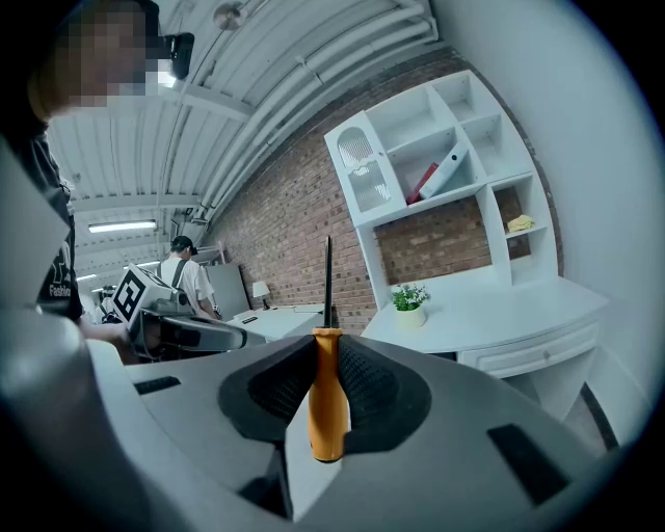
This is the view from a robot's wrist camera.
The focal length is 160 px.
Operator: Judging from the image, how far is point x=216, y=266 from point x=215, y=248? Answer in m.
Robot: 0.80 m
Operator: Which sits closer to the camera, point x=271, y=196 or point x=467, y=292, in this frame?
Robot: point x=467, y=292
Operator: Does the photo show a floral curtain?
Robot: no
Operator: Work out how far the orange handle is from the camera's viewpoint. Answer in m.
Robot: 0.09 m
